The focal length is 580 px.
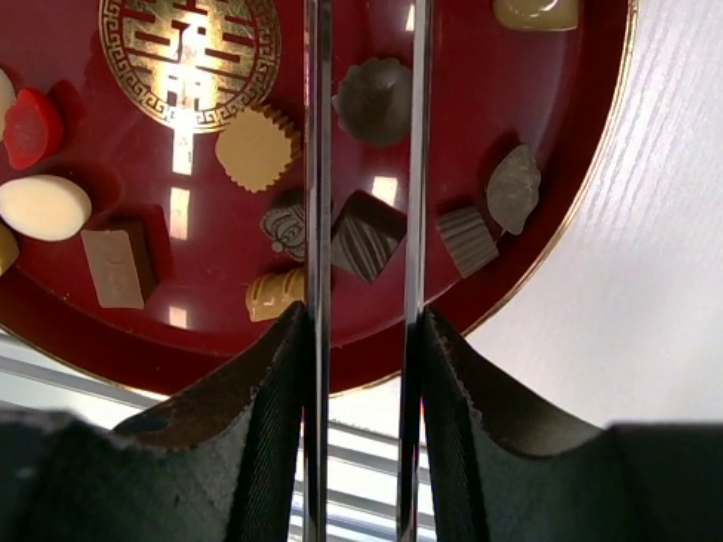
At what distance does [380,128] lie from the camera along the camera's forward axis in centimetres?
19.5

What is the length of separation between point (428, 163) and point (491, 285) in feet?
0.167

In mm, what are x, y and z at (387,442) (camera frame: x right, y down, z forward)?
(13, 83, 286)

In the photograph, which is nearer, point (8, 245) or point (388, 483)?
point (8, 245)

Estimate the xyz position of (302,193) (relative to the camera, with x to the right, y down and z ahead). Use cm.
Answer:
(-2.2, -3.0, 22.2)

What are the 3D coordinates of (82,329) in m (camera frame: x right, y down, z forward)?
(-0.128, 0.027, 0.268)

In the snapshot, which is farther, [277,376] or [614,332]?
[614,332]

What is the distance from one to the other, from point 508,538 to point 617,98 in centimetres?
15.6

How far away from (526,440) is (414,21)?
162mm

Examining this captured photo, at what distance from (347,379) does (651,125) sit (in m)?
0.152

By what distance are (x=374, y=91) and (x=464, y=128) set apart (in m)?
0.041

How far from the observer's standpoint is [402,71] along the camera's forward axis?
186 millimetres

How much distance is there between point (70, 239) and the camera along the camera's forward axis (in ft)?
0.834

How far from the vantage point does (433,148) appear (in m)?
0.215

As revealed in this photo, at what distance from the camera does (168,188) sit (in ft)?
0.783

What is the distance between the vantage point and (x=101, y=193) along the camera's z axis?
0.801 ft

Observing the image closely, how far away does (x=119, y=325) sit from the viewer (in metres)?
0.273

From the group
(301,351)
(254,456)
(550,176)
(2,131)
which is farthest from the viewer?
(2,131)

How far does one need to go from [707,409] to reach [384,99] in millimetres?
195

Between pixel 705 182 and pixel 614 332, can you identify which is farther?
pixel 614 332

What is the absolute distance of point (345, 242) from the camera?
0.221 metres

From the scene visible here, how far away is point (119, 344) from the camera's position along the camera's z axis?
0.269 metres

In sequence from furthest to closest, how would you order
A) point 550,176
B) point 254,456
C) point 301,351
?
point 550,176, point 301,351, point 254,456
